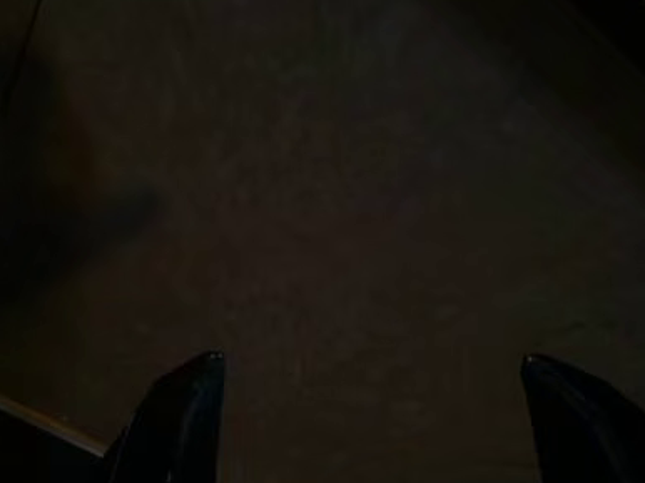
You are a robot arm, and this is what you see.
Depth of the spot at pixel [284, 104] from the viewer?
[A] 14.0 inches
[B] 8.5 inches
A
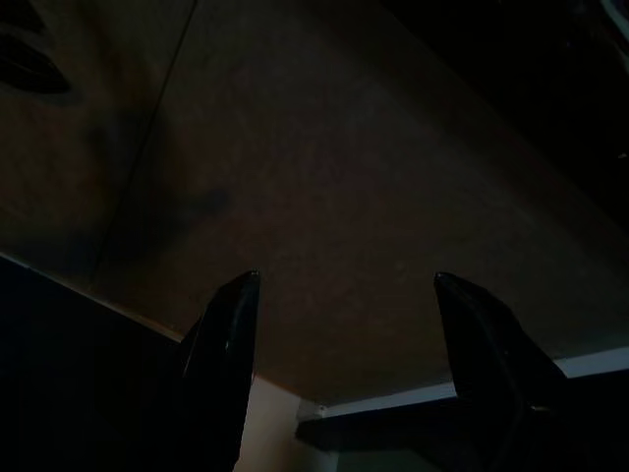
Depth of the spot at pixel [468, 148] from the viewer?
[A] 12.3 inches
[B] 6.3 inches
A
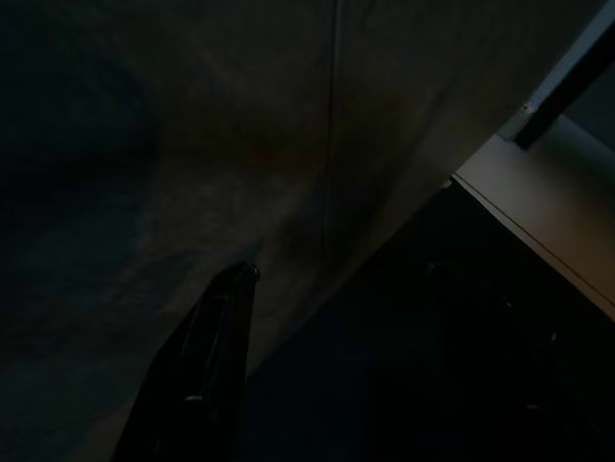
Depth of the spot at pixel [306, 168] from the viewer?
[A] 7.4 inches
[B] 3.7 inches
A
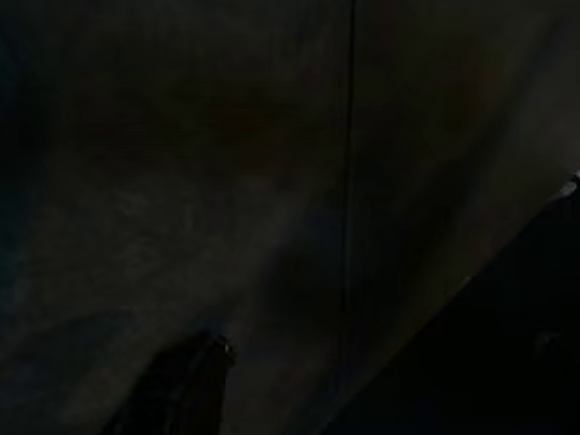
Depth of the spot at pixel [282, 20] from the viewer?
[A] 5.3 inches
[B] 10.4 inches
A
